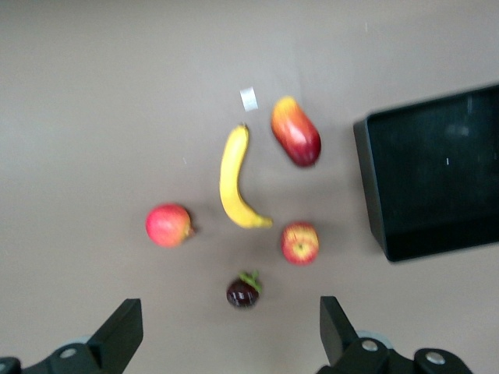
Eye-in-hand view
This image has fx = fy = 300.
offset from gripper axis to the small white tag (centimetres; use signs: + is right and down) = (1, -19)
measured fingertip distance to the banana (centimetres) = 37
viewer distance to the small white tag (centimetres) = 53
